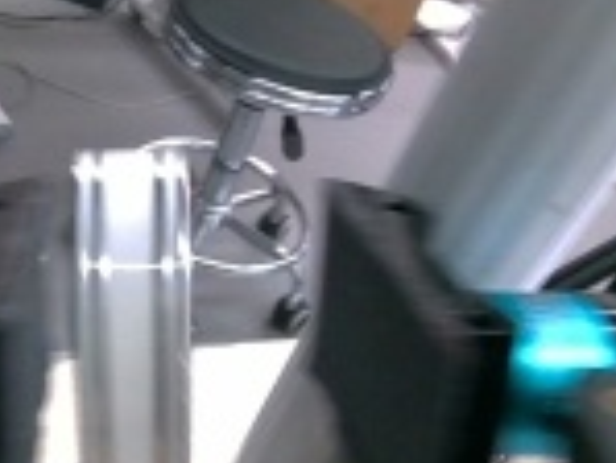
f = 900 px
### Distance of point (609, 138) relative to point (47, 155), in cm? No need to be exact. Tell me briefly.
Straight line: 158 centimeters.

### Distance of point (266, 51) relative to point (204, 279), in cm? No need to be exact. Tell me briefly.
Straight line: 43 centimeters.

### Distance of point (423, 47) relative to point (452, 365), in cm? No need to be exact. Tell me briefly.
Straight line: 260 centimeters.

### Give me the range from the camera to point (423, 47). Use cm. No need to be exact. Tell me briefly.
Around 261 centimeters.

### Can you tell how far point (266, 51) is from the camera, in cm? No need to be exact. Tell me briefly.
Its depth is about 114 centimeters.

